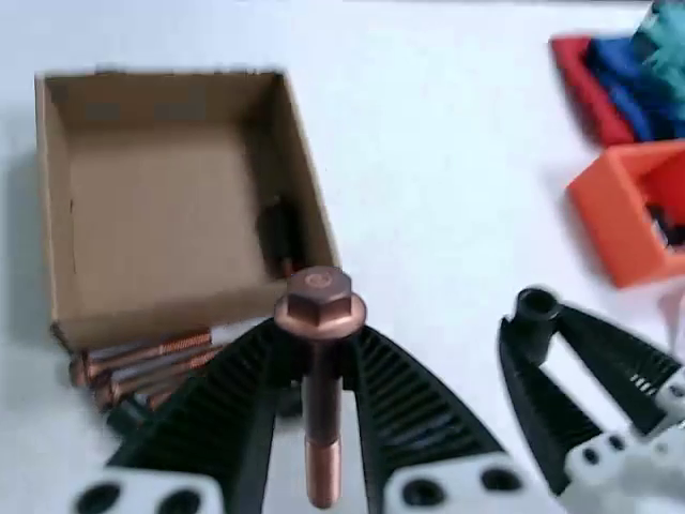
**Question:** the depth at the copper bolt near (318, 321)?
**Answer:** ~4.5 in

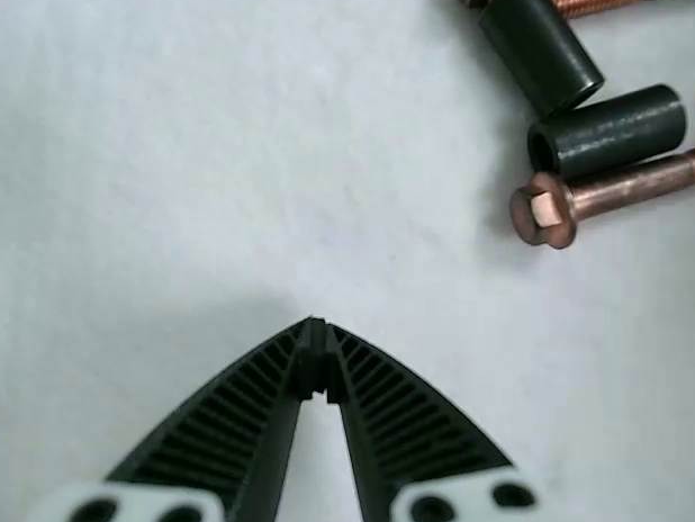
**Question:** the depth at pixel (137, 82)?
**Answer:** ~5.9 in

